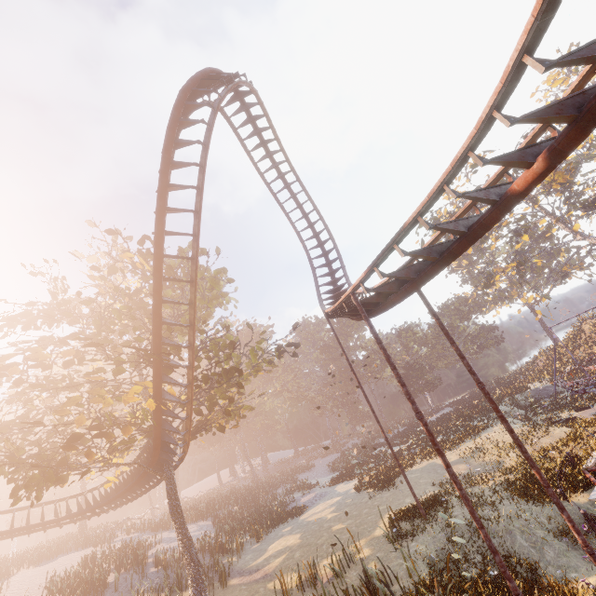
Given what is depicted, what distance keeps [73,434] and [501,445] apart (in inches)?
961

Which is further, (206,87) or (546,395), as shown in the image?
(546,395)

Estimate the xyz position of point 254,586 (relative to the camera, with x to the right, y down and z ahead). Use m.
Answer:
(-2.17, 14.44, 14.93)

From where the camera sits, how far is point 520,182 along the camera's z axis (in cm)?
558

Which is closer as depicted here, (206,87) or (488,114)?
(488,114)

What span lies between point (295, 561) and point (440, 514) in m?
10.9

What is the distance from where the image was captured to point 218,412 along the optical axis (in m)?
23.5

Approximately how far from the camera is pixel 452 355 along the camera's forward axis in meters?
60.5

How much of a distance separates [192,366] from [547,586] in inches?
532

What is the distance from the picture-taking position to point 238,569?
17781mm

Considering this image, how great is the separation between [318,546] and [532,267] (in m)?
56.3

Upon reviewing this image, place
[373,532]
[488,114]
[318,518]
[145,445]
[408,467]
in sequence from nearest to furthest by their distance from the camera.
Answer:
[488,114] < [373,532] < [145,445] < [318,518] < [408,467]

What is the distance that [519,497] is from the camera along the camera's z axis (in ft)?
39.9

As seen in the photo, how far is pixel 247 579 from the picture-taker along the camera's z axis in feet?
52.3

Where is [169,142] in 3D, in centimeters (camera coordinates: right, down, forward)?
(-492, -595, 1136)

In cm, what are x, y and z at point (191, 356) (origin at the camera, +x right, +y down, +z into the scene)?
(-451, 246, 1259)

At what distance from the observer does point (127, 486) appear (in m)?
20.0

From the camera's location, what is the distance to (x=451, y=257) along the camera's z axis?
7141 millimetres

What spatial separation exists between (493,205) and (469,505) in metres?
6.96

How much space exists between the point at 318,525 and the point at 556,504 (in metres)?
17.0

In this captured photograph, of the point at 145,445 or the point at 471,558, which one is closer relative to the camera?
the point at 471,558

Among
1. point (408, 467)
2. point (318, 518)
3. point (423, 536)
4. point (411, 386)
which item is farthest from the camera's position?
point (411, 386)

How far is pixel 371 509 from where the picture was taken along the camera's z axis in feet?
61.2
